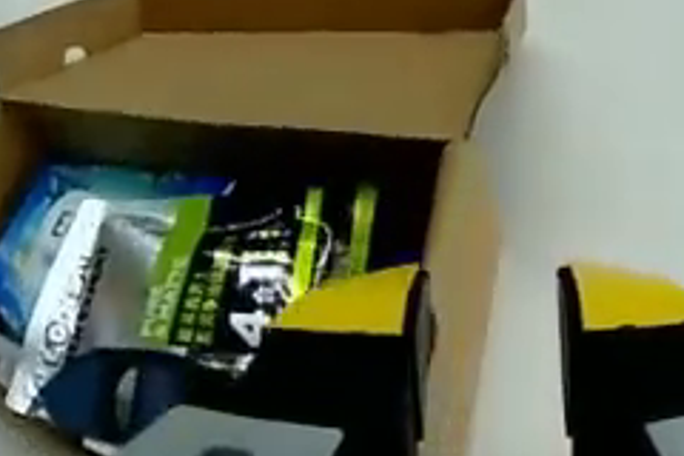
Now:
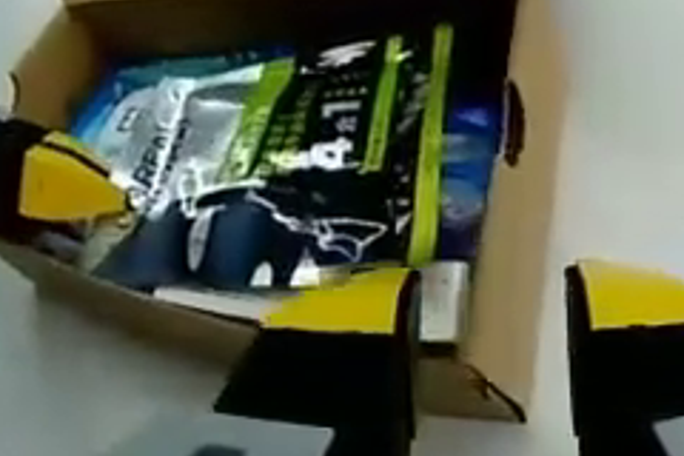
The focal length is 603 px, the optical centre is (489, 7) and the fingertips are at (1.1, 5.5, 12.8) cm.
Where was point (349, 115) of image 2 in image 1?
[267, 284]
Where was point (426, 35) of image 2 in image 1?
[348, 200]
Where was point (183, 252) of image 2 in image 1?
[111, 409]
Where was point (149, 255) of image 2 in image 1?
[77, 403]
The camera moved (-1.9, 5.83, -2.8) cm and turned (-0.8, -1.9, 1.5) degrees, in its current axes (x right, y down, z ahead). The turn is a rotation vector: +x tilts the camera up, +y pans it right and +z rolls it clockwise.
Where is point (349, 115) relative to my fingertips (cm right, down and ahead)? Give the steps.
Same point in image 1: (267, 284)
Lens distortion: too large to triangulate
Estimated depth ≈ 22.2 cm
Right of the camera ≈ -5.3 cm
Down from the camera ≈ 4.1 cm
Offset = (right, down, depth) - fingertips = (-5.3, 4.1, 22.2) - (1.1, 5.5, 12.8) = (-6.4, -1.4, 9.4) cm
Between the fingers? no
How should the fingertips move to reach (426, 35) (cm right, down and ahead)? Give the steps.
Same point in image 1: (348, 200)
Lens distortion: small
Without the rotation = (348, 200) rotated by (0.8, 1.9, -1.5) degrees = (374, 193)
Shift in y = 193 - 35 = 158 px
Pixels from centre = 193 - 7 = 186 px
Depth = (focal length * move down - pixels from centre * move ahead) / shift = (603 * 5.83 - 186 * (-2.8)) / 158 = (3515.49 - (-520.8)) / 158 = 4036.29 / 158 = 25.5 cm
Right of the camera = (x - centre x) * depth / focal length = (426 - 489) * 25.5 / 603 = -2.7 cm
Down from the camera = (y - centre y) * depth / focal length = (35 - 7) * 25.5 / 603 = 1.2 cm
Offset = (right, down, depth) - fingertips = (-2.7, 1.2, 25.5) - (1.1, 5.5, 12.8) = (-3.8, -4.3, 12.7) cm
Between the fingers? no
